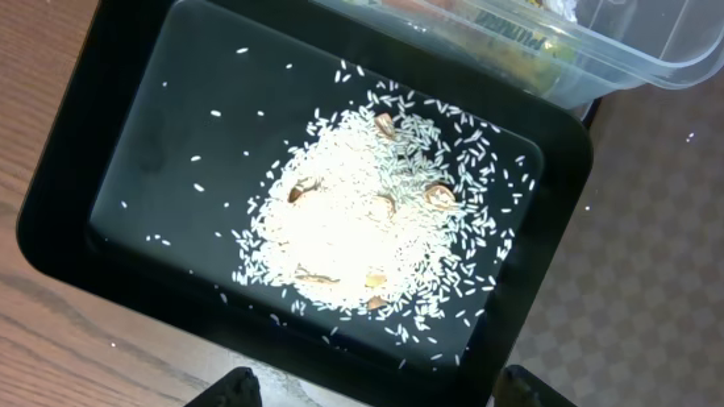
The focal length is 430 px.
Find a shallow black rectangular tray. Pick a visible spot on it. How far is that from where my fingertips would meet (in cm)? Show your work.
Where the fingertips would meet: at (370, 389), depth ≈ 9.5 cm
Shallow black rectangular tray: at (440, 399), depth ≈ 26.0 cm
Ahead = object depth - fingertip depth = 26.0 - 9.5 = 16.5 cm
Right of the fingertips ≈ 4.1 cm
Down from the fingertips ≈ 6.5 cm
Straight-line distance = sqrt(ahead^2 + right^2 + down^2) = sqrt(16.5^2 + 4.1^2 + 6.5^2) = 18.2 cm
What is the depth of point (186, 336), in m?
0.271
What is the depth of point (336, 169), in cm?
25.9
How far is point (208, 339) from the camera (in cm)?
22.6
